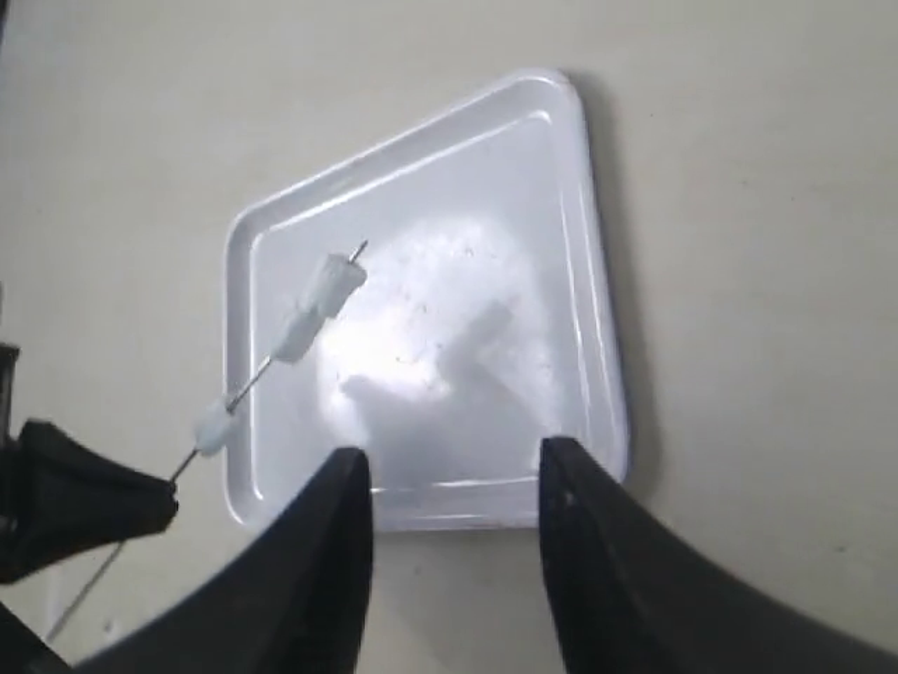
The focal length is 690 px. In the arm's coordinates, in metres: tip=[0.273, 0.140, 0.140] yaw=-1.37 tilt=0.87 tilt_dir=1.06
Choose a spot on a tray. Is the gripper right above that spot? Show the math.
Tray: at (465, 353)
Going straight down, the gripper lands at: (751, 470)
Offset right in the picture ≈ -0.127 m
Offset up in the picture ≈ 0.046 m
Picture right, in the arm's axes = (cos(yaw), sin(yaw)) = (cos(-1.37), sin(-1.37)) = (0.199, -0.980)
Picture up, in the arm's axes = (-sin(yaw), cos(yaw)) = (0.980, 0.199)
Move = offset right × picture right + offset up × picture up = -0.127 × (0.199, -0.980) + 0.046 × (0.980, 0.199) = (0.020, 0.134) m
New position = tip + move = (0.273, 0.140) + (0.020, 0.134) = (0.293, 0.274) m
Distance to move = √(0.020² + 0.134²) = 0.135 m
Lined up (within 0.02 m)? 0.135 ≥ 0.02, so no
